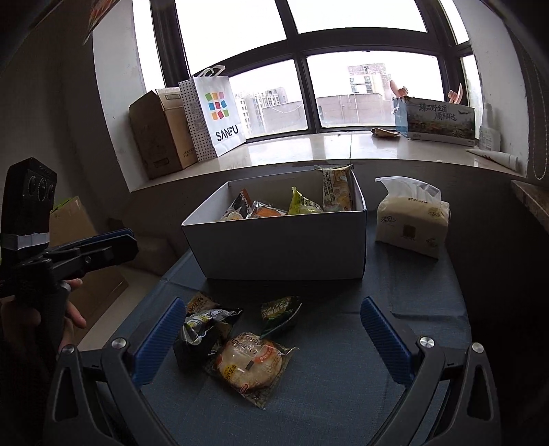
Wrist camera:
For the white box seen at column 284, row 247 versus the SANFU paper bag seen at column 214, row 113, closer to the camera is the white box.
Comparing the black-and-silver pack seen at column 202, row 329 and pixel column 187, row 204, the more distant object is pixel column 187, row 204.
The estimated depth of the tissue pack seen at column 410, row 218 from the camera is 30 centimeters.
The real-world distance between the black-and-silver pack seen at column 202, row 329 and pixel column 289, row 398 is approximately 13 centimeters.
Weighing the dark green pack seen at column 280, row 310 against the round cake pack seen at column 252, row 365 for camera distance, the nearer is the round cake pack.
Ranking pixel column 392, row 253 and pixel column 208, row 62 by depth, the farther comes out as pixel column 208, row 62.
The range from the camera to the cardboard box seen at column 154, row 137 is 74 centimeters.
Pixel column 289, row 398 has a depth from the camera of 18 centimeters.
